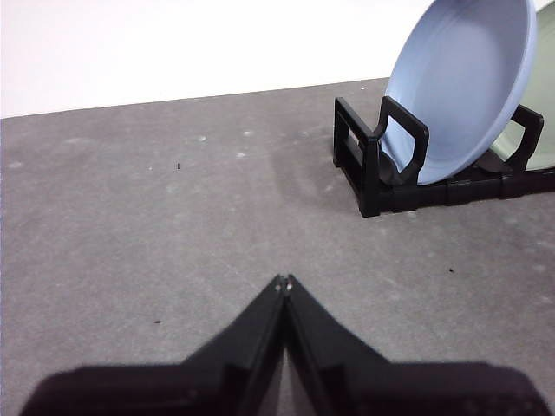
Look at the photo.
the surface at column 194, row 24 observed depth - 25.6 inches.
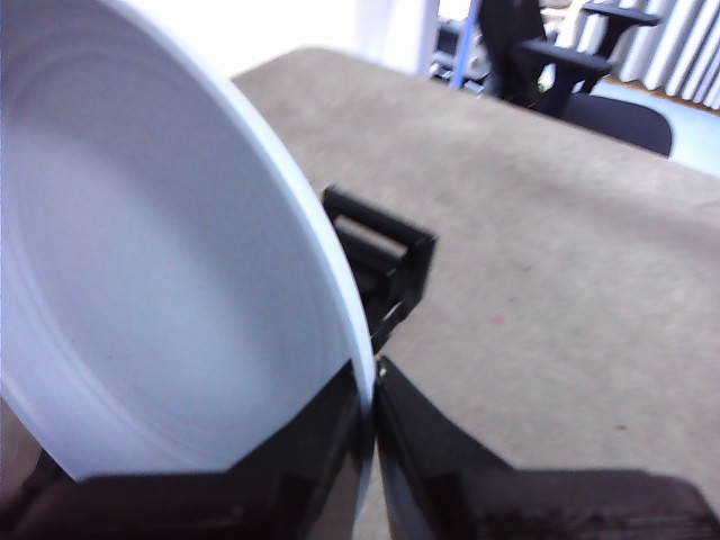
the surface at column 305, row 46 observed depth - 36.9 inches.
